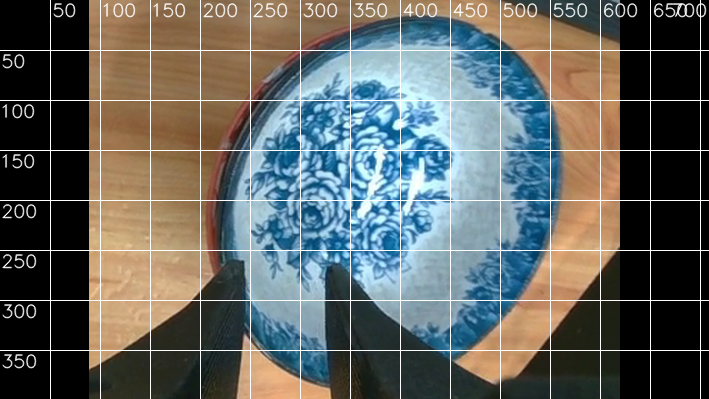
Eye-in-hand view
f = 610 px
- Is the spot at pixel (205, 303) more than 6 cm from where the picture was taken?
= yes
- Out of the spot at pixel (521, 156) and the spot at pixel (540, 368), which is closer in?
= spot at pixel (521, 156)
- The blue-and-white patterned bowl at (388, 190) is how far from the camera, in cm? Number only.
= 23.5
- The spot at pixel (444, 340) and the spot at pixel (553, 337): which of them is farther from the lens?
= spot at pixel (553, 337)
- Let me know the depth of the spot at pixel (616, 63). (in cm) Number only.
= 31.2
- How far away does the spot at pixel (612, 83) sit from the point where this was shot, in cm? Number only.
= 31.4
